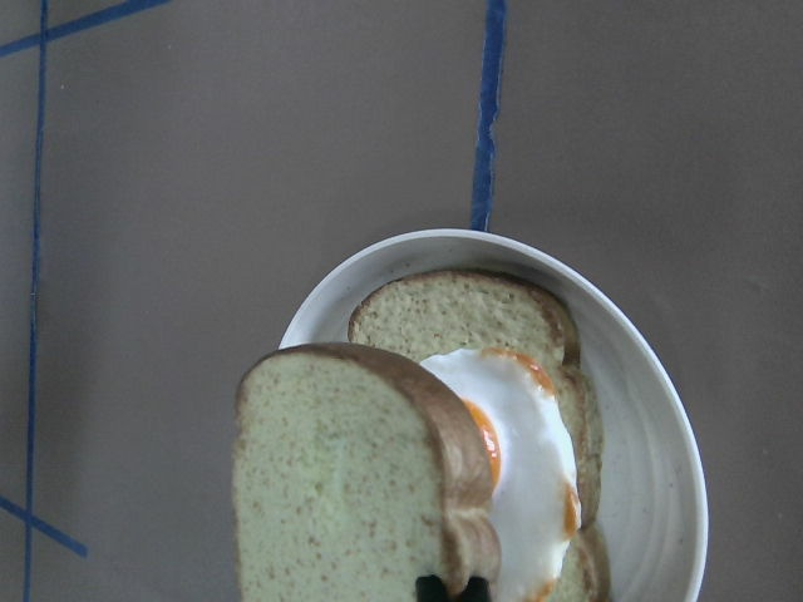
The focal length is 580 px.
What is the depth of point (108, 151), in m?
0.42
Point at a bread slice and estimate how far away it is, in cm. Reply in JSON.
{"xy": [364, 485], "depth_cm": 15.0}
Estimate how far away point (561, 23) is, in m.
0.24
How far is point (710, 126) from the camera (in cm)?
21.3
